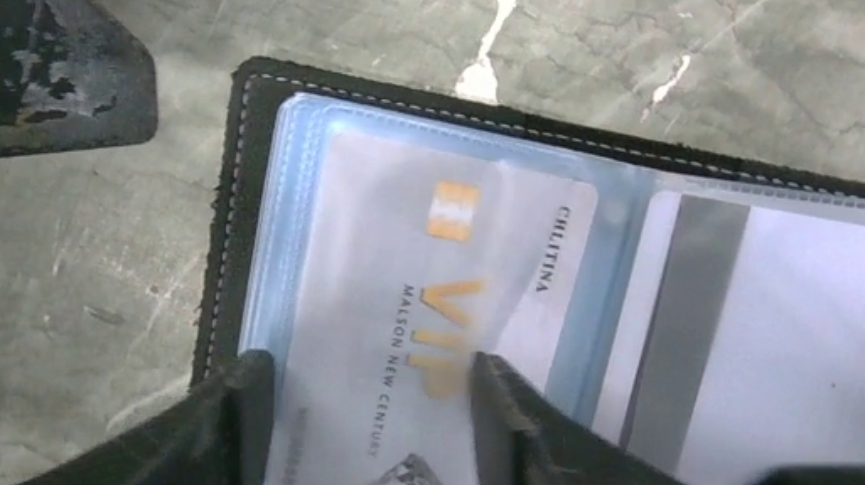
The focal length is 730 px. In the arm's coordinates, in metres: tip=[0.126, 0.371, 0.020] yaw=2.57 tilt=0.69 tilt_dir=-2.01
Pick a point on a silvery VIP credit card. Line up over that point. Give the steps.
Silvery VIP credit card: at (449, 231)
Going straight down, the gripper lands at: (375, 368)
Offset right in the image ≈ 0.015 m
Offset up in the image ≈ 0.029 m
Image right, in the arm's axes = (cos(yaw), sin(yaw)) = (cos(2.57), sin(2.57)) = (-0.841, 0.541)
Image up, in the arm's axes = (-sin(yaw), cos(yaw)) = (-0.541, -0.841)
Move = offset right · image right + offset up · image up = 0.015 · (-0.841, 0.541) + 0.029 · (-0.541, -0.841) = (-0.028, -0.016) m
New position = tip + move = (0.126, 0.371) + (-0.028, -0.016) = (0.098, 0.355) m
Length of the move = √((-0.028)² + (-0.016)²) = 0.032 m
Lined up to begin with (within 0.02 m)? 0.032 ≥ 0.02, so no
